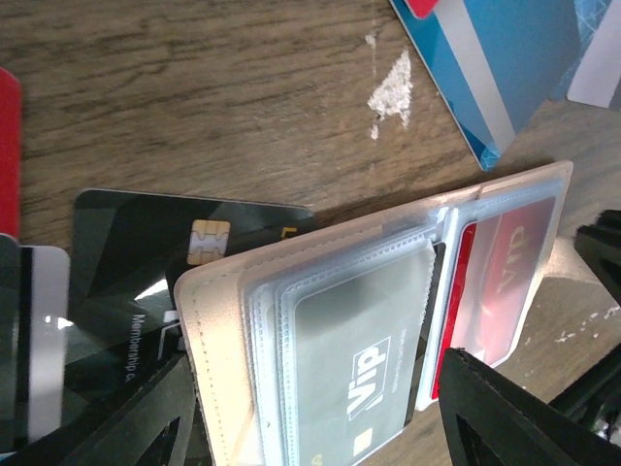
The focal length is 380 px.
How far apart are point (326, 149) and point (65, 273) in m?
0.062

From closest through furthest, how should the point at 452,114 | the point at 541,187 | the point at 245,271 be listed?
the point at 245,271, the point at 452,114, the point at 541,187

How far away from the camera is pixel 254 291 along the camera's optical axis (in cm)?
8.6

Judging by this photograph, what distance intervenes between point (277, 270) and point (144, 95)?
45 millimetres

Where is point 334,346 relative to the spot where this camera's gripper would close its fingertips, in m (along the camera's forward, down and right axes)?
(0.009, -0.005, 0.005)

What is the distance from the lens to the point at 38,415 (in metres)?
0.081

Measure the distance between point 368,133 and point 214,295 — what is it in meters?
0.056

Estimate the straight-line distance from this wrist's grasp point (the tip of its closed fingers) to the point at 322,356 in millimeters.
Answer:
8

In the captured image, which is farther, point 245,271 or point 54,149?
point 245,271

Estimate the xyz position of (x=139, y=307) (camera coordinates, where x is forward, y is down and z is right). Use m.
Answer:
(0.084, 0.016, -0.039)

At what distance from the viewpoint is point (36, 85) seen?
6.0 cm

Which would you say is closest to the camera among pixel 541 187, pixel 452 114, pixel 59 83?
pixel 59 83

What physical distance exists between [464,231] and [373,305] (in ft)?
0.137

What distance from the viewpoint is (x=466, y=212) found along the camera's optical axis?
120mm

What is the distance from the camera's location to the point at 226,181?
8.4cm

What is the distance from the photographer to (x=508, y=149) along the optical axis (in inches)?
5.28

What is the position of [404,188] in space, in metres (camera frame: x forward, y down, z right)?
(0.114, -0.014, 0.027)

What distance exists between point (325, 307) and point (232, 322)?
0.023 m

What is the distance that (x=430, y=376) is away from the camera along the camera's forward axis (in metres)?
0.147

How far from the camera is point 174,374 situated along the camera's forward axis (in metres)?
0.083

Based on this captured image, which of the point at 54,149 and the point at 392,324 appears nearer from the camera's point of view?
the point at 54,149

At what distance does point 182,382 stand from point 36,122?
2.40 inches

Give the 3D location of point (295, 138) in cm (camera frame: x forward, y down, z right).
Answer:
(8.8, -2.3, -0.4)

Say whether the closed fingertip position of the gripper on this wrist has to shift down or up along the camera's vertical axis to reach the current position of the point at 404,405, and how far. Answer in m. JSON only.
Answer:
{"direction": "down", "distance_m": 0.029}

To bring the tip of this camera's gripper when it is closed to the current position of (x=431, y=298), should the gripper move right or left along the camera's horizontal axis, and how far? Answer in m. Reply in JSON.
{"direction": "right", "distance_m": 0.038}

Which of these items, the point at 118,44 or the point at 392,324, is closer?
the point at 118,44

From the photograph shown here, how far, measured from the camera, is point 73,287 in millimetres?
75
